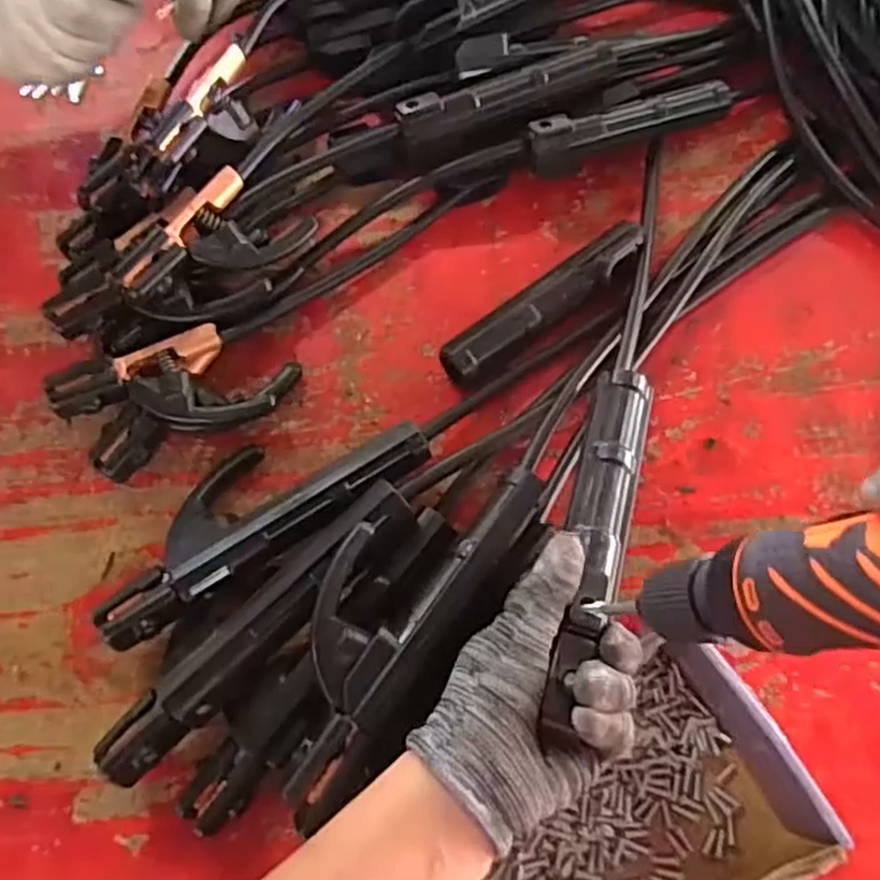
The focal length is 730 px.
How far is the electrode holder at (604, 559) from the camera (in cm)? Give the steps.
Edge pixels: (626, 370), (556, 746)
Real size ≈ 19.2 cm
Apparent size = √((626 − 556)² + (746 − 370)²) = 382 px
Depth = focal length × real size / apparent size = 730 × 19.2 / 382 = 36.7 cm
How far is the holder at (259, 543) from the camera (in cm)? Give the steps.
Edge pixels: (94, 625), (413, 424)
Real size ≈ 21.7 cm
Apparent size = √((413 − 94)² + (625 − 424)²) = 377 px
Depth = focal length × real size / apparent size = 730 × 21.7 / 377 = 42.0 cm
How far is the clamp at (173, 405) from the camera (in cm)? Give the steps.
Edge pixels: (92, 464), (301, 366)
Real size ≈ 14.0 cm
Apparent size = √((301 − 92)² + (464 − 366)²) = 231 px
Depth = focal length × real size / apparent size = 730 × 14.0 / 231 = 44.2 cm
